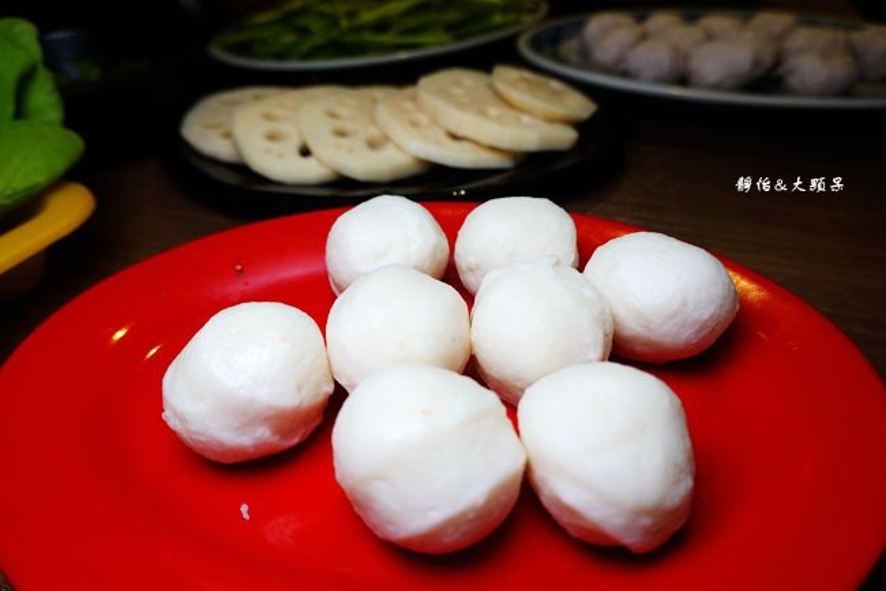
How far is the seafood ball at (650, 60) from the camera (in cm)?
39.0
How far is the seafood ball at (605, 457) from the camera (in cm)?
12.9
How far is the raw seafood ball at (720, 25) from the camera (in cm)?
44.5
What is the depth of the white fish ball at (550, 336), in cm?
16.9
